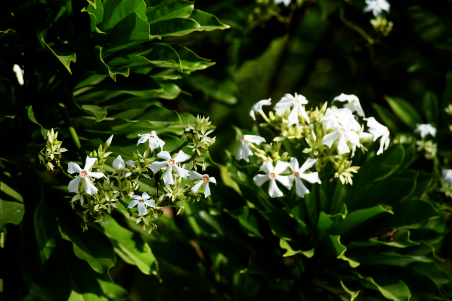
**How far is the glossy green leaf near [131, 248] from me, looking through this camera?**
about 57.2 cm

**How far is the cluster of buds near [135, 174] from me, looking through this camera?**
about 48.6 cm

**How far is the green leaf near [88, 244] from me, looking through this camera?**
about 53.2 cm

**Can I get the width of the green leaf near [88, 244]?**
about 3.2 cm

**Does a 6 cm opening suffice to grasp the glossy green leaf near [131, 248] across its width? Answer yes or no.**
yes

